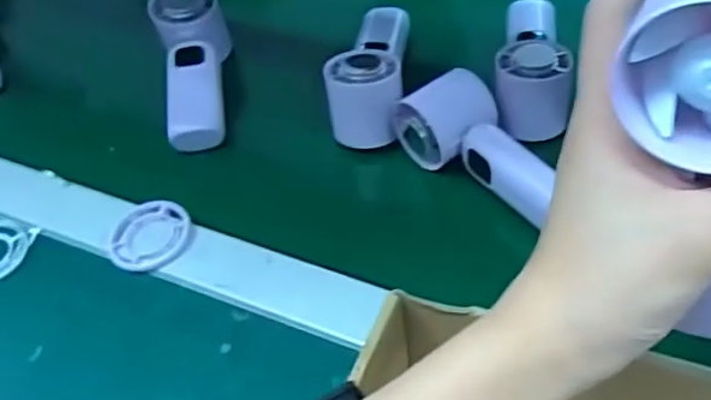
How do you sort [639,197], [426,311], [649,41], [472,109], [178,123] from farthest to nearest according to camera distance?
[178,123], [472,109], [426,311], [639,197], [649,41]

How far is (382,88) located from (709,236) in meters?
0.318

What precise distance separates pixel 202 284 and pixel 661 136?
31.5 cm

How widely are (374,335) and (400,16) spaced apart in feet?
1.166

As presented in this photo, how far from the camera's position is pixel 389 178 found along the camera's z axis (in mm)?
521

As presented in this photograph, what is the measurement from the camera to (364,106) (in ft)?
1.582

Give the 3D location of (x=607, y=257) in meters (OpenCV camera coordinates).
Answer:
(0.078, 0.018, 0.201)

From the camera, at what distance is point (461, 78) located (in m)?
0.476

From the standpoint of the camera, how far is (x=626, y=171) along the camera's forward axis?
19.9cm

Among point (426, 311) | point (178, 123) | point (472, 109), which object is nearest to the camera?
point (426, 311)

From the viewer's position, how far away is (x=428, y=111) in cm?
45.4

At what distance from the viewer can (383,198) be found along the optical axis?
54.0 cm

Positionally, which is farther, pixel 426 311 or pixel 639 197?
pixel 426 311

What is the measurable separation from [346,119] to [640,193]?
1.037 feet

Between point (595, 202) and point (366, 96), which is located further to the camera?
point (366, 96)

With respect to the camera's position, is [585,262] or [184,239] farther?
[184,239]

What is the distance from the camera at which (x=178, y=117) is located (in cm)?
53.0

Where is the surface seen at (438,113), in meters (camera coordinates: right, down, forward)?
(0.057, -0.059, 0.452)

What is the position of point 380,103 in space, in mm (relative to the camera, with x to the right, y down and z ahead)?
(19, -68, 480)

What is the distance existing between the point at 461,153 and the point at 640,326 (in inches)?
10.50

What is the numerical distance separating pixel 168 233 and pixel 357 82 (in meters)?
0.162

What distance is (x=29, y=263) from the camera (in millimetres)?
477

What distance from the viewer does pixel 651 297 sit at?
0.631 ft
